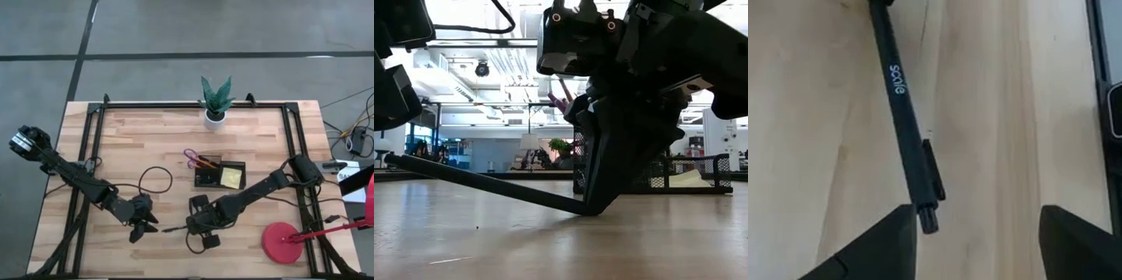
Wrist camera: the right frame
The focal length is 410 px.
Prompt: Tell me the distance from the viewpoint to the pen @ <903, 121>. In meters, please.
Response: 0.172 m

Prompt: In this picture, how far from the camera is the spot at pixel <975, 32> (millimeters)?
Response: 269 mm

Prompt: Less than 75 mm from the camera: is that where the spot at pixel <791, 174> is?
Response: nope

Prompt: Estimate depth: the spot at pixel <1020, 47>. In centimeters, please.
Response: 28.8 cm

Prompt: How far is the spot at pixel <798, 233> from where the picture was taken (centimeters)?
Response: 16.5 cm

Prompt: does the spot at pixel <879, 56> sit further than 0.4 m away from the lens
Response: nope

